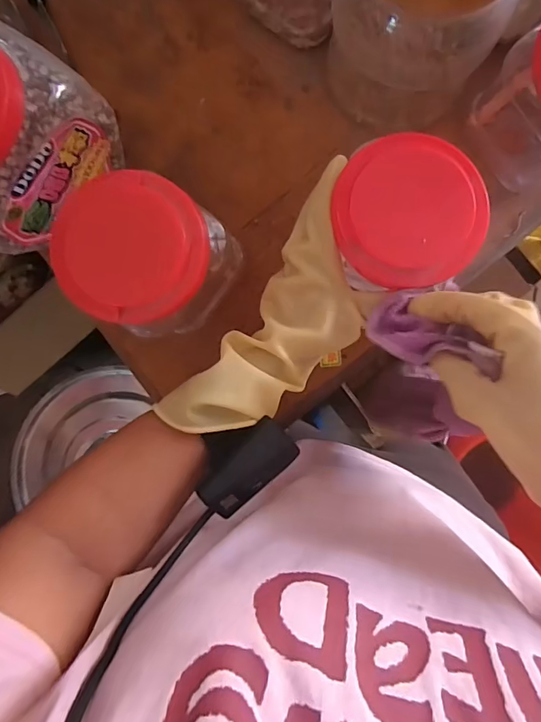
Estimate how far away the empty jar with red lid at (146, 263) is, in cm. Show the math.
Edge pixels: (65, 198), (213, 310)
Actual span ≈ 16.5 cm
Apparent span = √((213 − 65)² + (310 − 198)²) = 186 px
Focal length ≈ 430 px
Depth = focal length × actual span / apparent span = 430 × 16.5 / 186 = 38.1 cm
